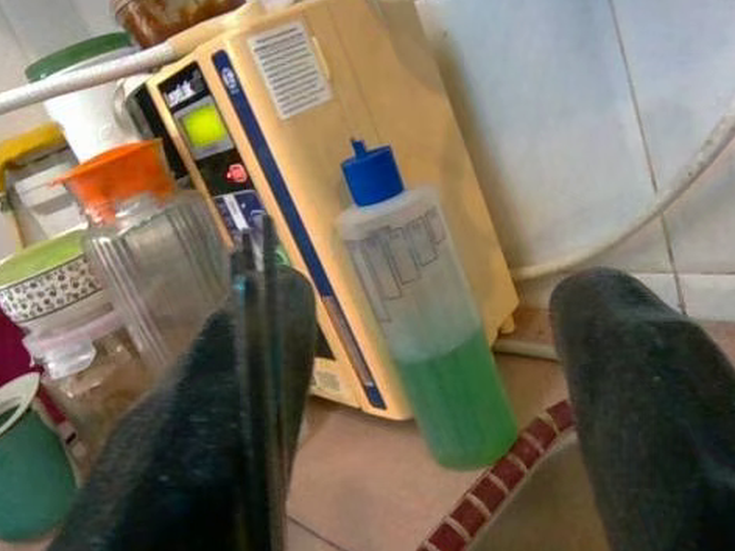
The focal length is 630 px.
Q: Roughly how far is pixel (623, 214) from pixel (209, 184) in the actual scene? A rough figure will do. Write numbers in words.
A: twenty-nine centimetres
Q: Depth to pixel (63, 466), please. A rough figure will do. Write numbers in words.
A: fifty-one centimetres
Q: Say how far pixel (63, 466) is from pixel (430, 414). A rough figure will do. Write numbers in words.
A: thirty-two centimetres
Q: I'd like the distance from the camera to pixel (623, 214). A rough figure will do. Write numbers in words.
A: forty-two centimetres
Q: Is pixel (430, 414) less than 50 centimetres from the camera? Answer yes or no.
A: yes
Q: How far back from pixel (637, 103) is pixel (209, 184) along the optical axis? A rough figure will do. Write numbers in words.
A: six centimetres
